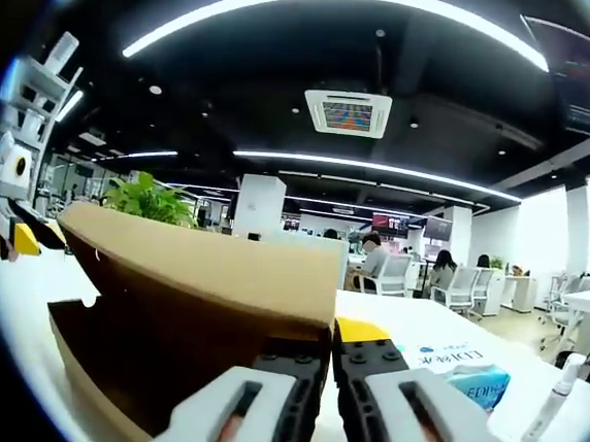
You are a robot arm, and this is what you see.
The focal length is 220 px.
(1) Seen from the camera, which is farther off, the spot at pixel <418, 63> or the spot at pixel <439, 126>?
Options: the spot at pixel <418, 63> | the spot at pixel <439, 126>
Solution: the spot at pixel <439, 126>
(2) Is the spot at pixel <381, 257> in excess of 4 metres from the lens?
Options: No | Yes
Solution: No
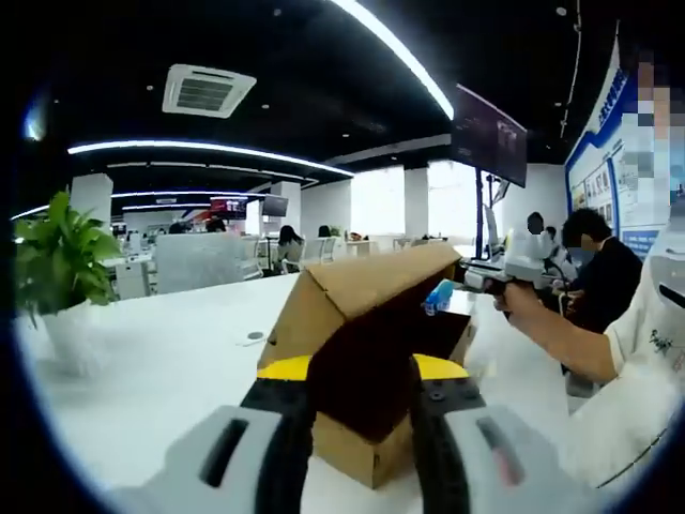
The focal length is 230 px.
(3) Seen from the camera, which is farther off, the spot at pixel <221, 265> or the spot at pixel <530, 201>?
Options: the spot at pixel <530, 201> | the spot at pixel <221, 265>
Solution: the spot at pixel <530, 201>
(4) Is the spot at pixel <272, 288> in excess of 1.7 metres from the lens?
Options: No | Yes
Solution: No
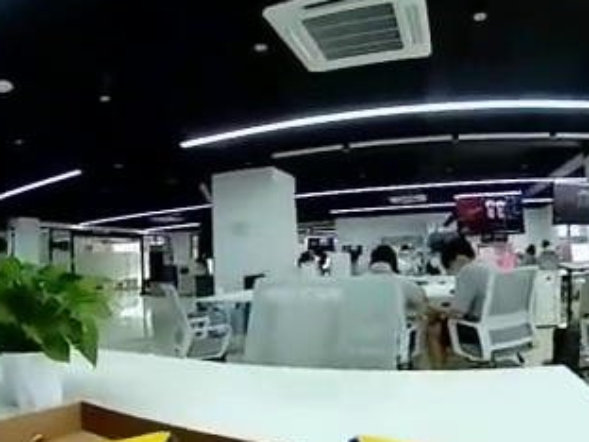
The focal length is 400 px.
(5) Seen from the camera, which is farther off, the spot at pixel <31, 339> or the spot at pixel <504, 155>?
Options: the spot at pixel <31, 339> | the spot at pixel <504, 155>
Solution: the spot at pixel <504, 155>
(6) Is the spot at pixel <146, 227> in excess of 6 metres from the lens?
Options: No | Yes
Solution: No
